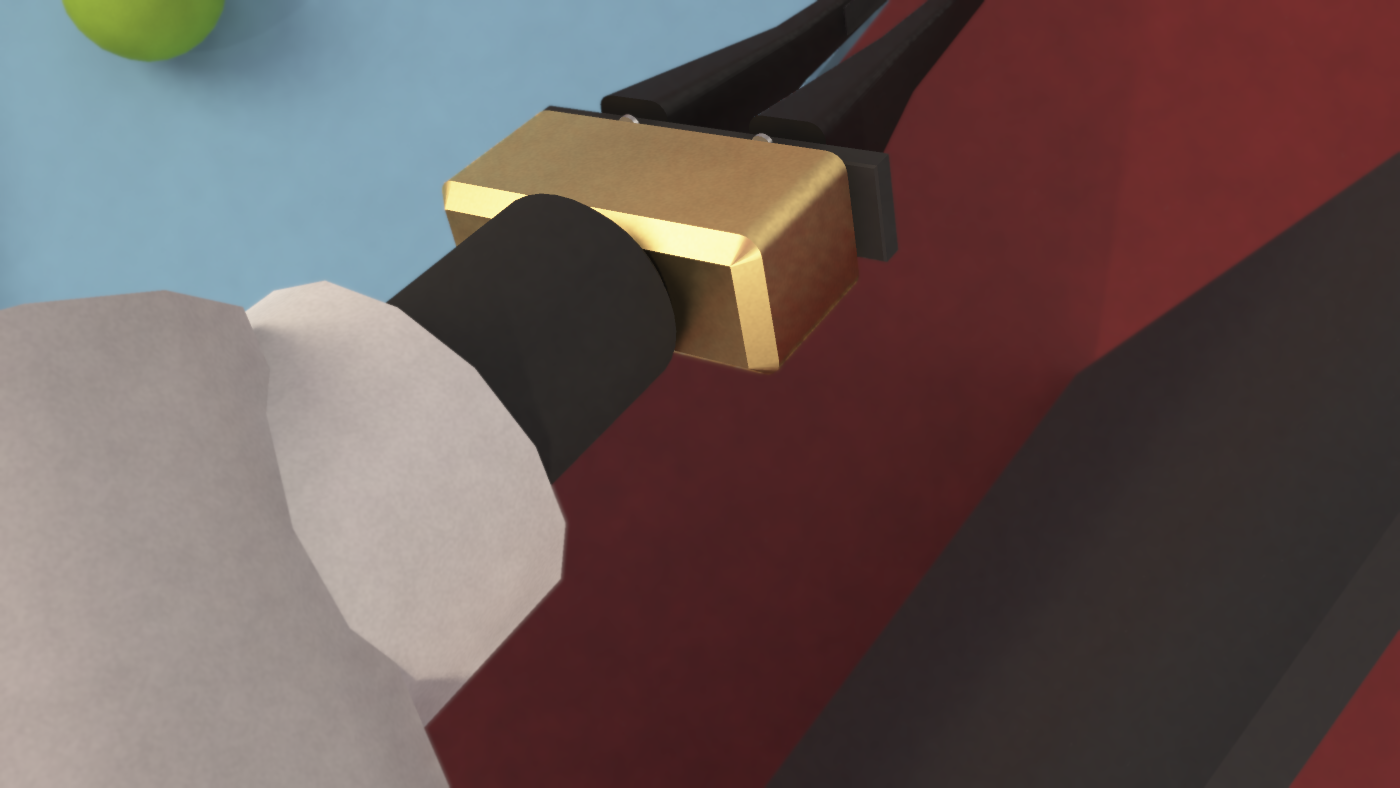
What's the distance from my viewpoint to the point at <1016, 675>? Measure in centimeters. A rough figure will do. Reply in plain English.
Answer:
It's about 78 cm away.
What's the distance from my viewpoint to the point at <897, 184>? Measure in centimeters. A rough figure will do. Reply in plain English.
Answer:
It's about 161 cm away.
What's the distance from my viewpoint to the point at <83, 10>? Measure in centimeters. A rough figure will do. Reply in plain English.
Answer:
It's about 65 cm away.
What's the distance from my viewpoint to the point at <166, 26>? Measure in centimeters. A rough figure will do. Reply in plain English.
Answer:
It's about 66 cm away.
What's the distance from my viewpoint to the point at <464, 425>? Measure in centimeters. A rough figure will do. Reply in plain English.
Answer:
It's about 22 cm away.
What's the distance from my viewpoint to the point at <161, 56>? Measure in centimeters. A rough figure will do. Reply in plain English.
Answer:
It's about 68 cm away.
